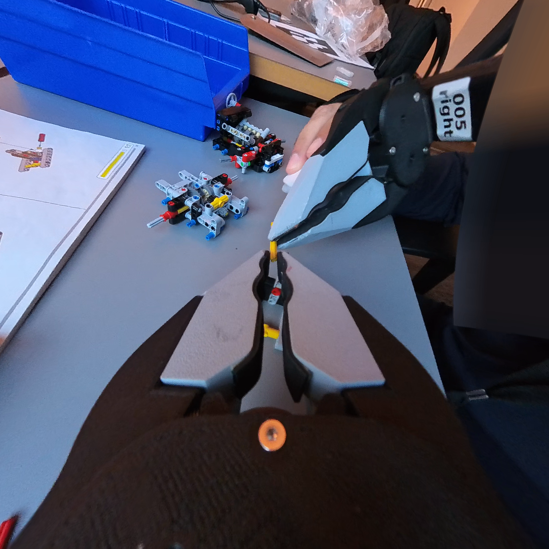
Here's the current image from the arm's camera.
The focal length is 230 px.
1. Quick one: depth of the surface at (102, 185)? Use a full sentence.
The distance from the camera to the surface at (102, 185) is 241 millimetres.
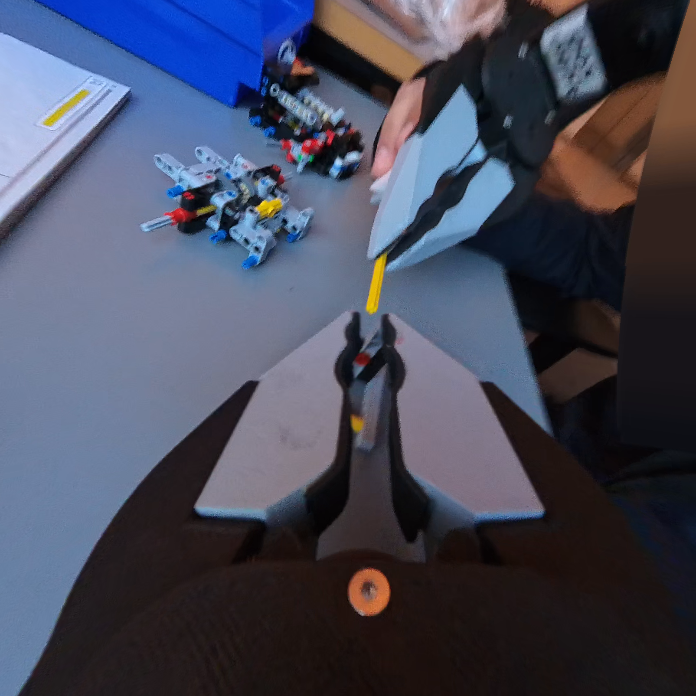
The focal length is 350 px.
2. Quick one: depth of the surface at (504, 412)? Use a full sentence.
The distance from the camera to the surface at (504, 412) is 83 millimetres.
